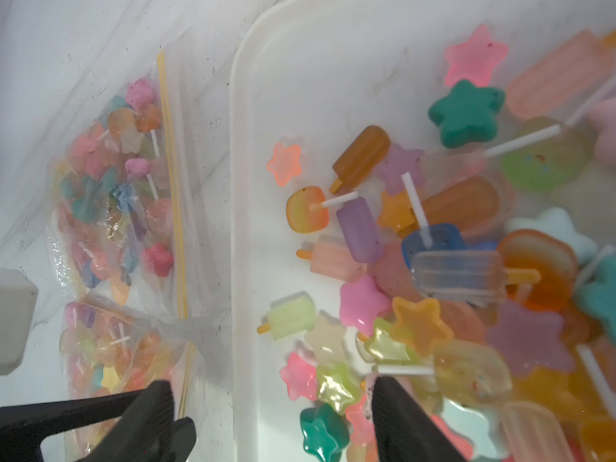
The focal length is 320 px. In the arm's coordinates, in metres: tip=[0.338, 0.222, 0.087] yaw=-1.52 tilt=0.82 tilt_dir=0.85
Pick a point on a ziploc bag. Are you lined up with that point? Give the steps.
Ziploc bag: at (126, 248)
Spot straight below the gripper: (356, 341)
Error right in the picture ≈ -0.188 m
Error up in the picture ≈ 0.035 m
Picture right, in the arm's axes = (cos(yaw), sin(yaw)) = (cos(-1.52), sin(-1.52)) = (0.051, -0.999)
Picture up, in the arm's axes = (-sin(yaw), cos(yaw)) = (0.999, 0.051)
Move = error right × picture right + error up × picture up = -0.188 × (0.051, -0.999) + 0.035 × (0.999, 0.051) = (0.025, 0.190) m
New position = tip + move = (0.338, 0.222) + (0.025, 0.190) = (0.363, 0.412) m
Length of the move = √(0.025² + 0.190²) = 0.192 m
Lined up (within 0.02 m)? 0.192 ≥ 0.02, so no
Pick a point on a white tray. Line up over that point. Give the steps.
White tray: at (339, 65)
Spot straight below the gripper: (356, 341)
Error right in the picture ≈ -0.006 m
Error up in the picture ≈ 0.122 m
Picture right, in the arm's axes = (cos(yaw), sin(yaw)) = (cos(-1.52), sin(-1.52)) = (0.051, -0.999)
Picture up, in the arm's axes = (-sin(yaw), cos(yaw)) = (0.999, 0.051)
Move = error right × picture right + error up × picture up = -0.006 × (0.051, -0.999) + 0.122 × (0.999, 0.051) = (0.122, 0.012) m
New position = tip + move = (0.338, 0.222) + (0.122, 0.012) = (0.460, 0.234) m
Length of the move = √(0.122² + 0.012²) = 0.123 m
Lined up before moving (within 0.02 m)? 0.123 ≥ 0.02, so no
